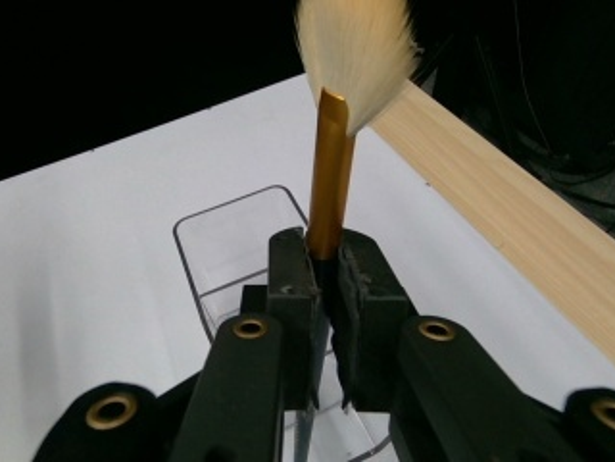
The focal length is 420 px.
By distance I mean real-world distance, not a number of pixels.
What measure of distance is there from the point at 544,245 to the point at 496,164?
0.305 feet

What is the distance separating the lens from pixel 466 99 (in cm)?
142.6

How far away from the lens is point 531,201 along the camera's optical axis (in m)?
0.37

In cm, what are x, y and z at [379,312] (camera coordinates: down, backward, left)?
(1.4, -7.4, -1.2)

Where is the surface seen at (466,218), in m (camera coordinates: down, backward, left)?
(-0.010, -0.331, -0.121)

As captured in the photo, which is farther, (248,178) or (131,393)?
(248,178)

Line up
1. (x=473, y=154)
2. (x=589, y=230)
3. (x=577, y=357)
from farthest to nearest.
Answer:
(x=473, y=154), (x=589, y=230), (x=577, y=357)

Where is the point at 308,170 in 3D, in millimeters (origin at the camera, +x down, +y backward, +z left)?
(-54, -372, 0)

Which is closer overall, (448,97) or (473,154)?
(473,154)

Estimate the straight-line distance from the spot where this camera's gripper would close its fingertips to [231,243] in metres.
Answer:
0.11

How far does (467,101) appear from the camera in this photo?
56.32 inches

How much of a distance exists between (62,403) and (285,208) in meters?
0.19

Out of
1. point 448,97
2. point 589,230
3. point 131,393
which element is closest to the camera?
point 131,393

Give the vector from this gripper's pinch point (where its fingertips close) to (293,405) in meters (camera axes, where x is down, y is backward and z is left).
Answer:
(0.027, 0.033, 0.003)

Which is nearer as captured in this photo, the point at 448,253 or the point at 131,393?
the point at 131,393

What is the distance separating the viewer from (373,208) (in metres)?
0.34

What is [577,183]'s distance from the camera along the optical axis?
130.4 centimetres

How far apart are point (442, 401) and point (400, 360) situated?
1.5 cm

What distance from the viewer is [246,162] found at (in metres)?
0.38

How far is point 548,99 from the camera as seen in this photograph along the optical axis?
1.23 meters

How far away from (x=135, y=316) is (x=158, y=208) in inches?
4.04

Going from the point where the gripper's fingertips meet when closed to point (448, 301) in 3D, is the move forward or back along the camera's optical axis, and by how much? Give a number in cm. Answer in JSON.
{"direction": "forward", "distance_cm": 17.4}

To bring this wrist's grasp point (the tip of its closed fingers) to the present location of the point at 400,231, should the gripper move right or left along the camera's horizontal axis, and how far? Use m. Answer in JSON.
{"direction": "right", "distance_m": 0.070}

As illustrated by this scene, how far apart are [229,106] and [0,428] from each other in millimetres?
336

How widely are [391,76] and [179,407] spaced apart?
6.9 cm

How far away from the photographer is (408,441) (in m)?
0.07

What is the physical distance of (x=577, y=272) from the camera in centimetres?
32.4
